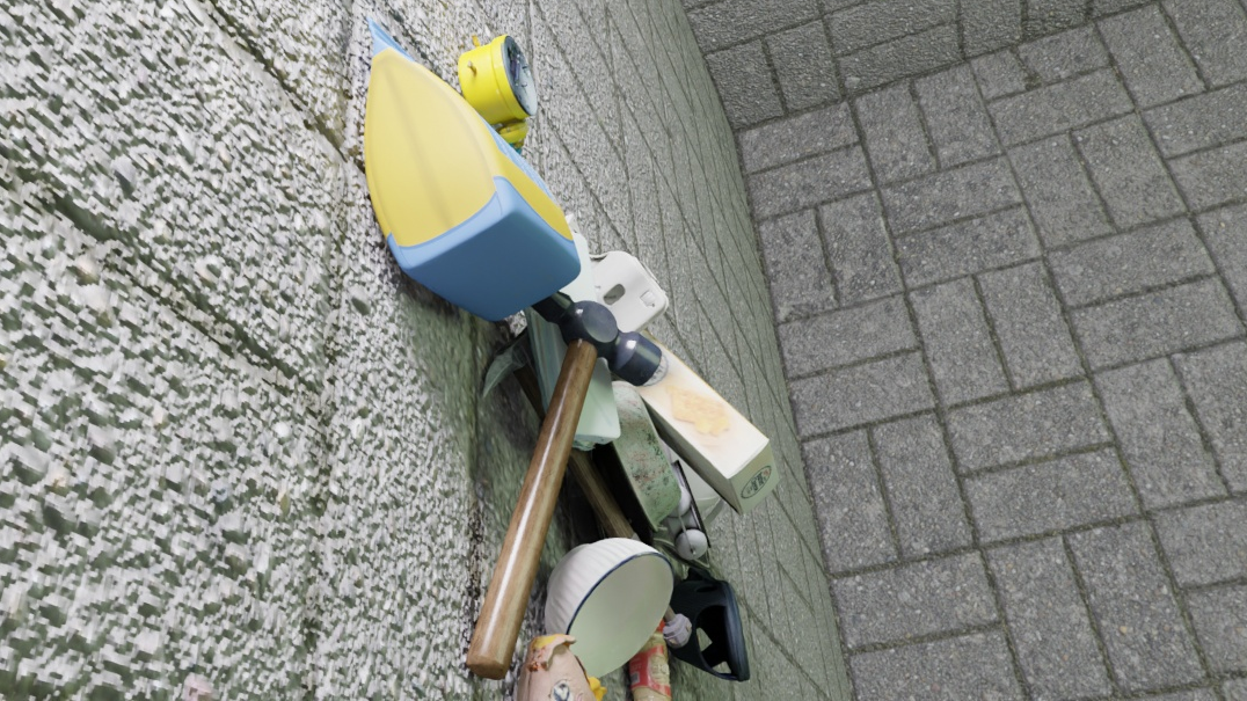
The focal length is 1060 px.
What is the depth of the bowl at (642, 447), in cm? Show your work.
Opposite edges: (614, 383), (675, 510)
Physical span parallel to the image plane ≈ 13.2 cm
Span in pixels = √((675 - 614)² + (510 - 383)²) = 141 px
Distance = focal length × physical span / span in pixels = 1060 × 13.2 / 141 = 99.2 cm
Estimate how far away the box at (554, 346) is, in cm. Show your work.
Opposite edges: (574, 238), (613, 441)
Physical span parallel to the image plane ≈ 18.0 cm
Span in pixels = √((613 - 574)² + (441 - 238)²) = 207 px
Distance = focal length × physical span / span in pixels = 1060 × 18.0 / 207 = 92.2 cm
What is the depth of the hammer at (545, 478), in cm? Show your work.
Opposite edges: (577, 300), (504, 677)
Physical span parallel to the image plane ≈ 29.0 cm
Span in pixels = √((577 - 504)² + (677 - 300)²) = 384 px
Distance = focal length × physical span / span in pixels = 1060 × 29.0 / 384 = 80.1 cm
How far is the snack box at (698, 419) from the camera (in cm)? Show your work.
Opposite edges: (658, 381), (770, 493)
Physical span parallel to the image plane ≈ 16.1 cm
Span in pixels = √((770 - 658)² + (493 - 381)²) = 158 px
Distance = focal length × physical span / span in pixels = 1060 × 16.1 / 158 = 108.0 cm
